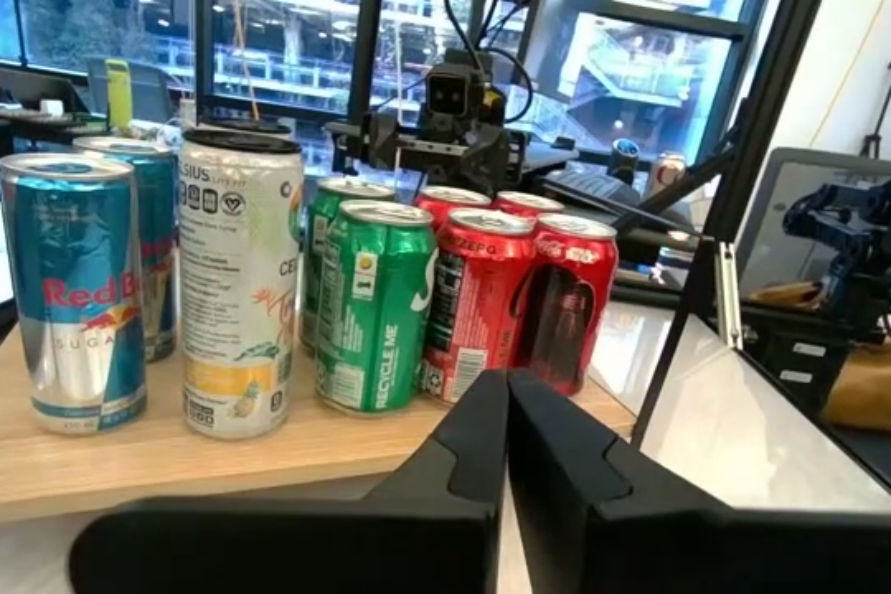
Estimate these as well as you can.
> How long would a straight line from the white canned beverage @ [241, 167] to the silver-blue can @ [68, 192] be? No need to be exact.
~0.07 m
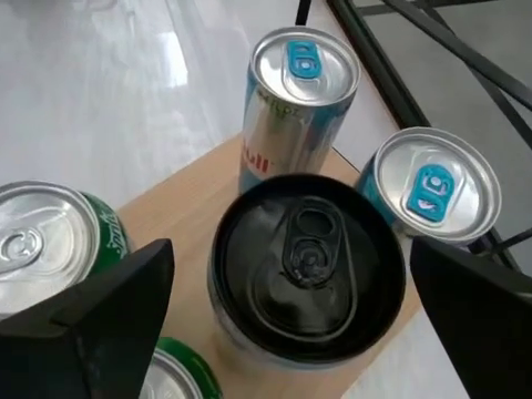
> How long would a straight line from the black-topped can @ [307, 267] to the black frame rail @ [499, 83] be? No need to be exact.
~0.16 m
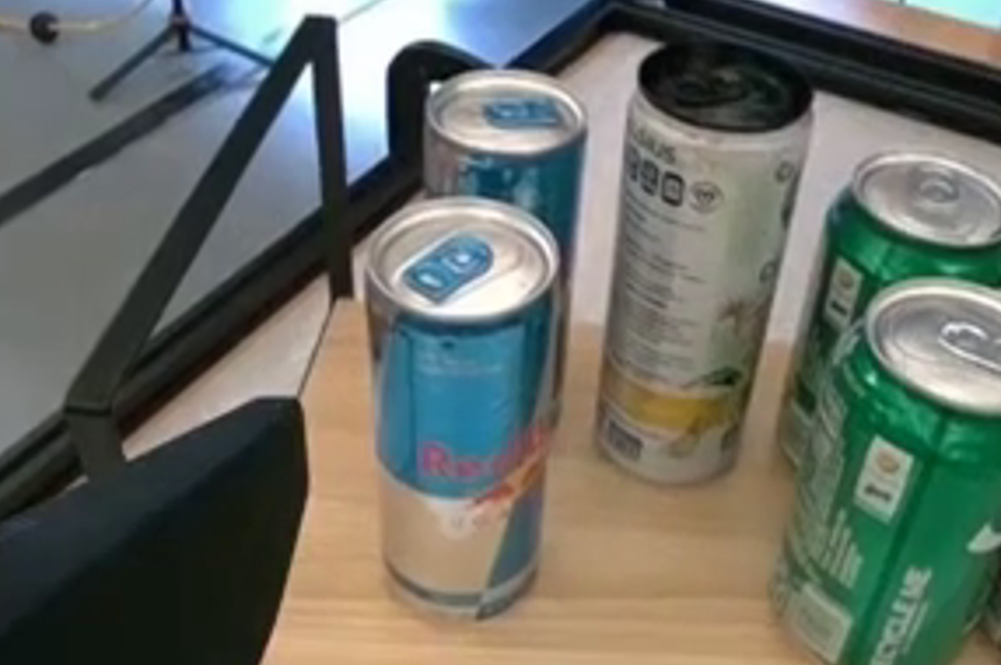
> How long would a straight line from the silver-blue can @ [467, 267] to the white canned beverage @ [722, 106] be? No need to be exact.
~0.09 m
